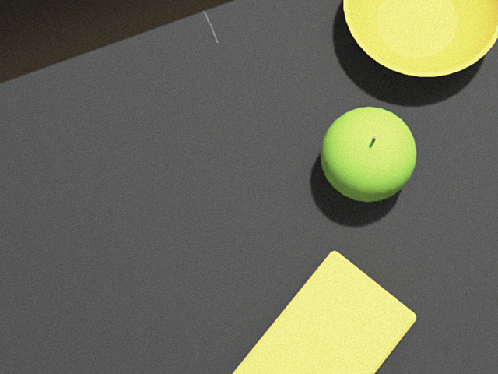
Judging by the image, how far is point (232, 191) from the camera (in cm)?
53.1

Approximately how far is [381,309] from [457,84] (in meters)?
0.183

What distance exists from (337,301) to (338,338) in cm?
2.4

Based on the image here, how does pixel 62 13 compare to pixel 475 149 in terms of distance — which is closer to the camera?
pixel 475 149

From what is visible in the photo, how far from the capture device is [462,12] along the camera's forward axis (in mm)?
549

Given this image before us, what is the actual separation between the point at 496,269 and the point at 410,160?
4.10 inches

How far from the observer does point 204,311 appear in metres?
0.510

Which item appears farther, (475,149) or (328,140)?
(475,149)

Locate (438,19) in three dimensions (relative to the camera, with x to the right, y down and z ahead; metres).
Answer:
(0.145, -0.128, 0.551)

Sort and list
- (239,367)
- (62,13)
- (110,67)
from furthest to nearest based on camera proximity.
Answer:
1. (62,13)
2. (110,67)
3. (239,367)

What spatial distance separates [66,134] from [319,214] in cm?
20.0

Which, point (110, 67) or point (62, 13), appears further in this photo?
point (62, 13)

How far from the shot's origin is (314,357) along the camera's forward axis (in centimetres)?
47.4

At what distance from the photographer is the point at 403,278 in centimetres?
50.9

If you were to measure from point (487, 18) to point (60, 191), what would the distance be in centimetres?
34.0

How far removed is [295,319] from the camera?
0.480m

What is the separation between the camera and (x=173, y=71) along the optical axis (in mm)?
556

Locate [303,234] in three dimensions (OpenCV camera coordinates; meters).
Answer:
(0.039, 0.034, 0.520)

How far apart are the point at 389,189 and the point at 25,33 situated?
2.060 ft

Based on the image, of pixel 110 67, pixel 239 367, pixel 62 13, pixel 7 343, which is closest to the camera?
pixel 239 367

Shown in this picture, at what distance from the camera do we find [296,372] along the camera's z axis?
472 millimetres

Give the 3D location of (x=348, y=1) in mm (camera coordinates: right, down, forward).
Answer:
(73, -136, 529)

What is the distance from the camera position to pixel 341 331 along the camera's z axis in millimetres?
477
